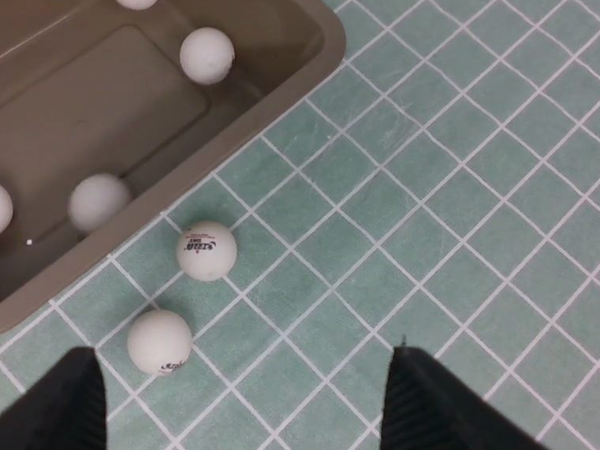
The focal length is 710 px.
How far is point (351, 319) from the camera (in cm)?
47.9
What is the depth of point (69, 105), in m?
0.527
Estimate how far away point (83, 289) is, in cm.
47.3
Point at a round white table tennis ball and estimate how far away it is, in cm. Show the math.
Pixel: (159, 339)
Edge pixels: (127, 342), (191, 342)
Size in pixels = 191 - 127 = 64 px
Physical size ≈ 3.9 cm
Distance = focal length * physical size / size in pixels = 710 * 3.9 / 64 = 43.3 cm
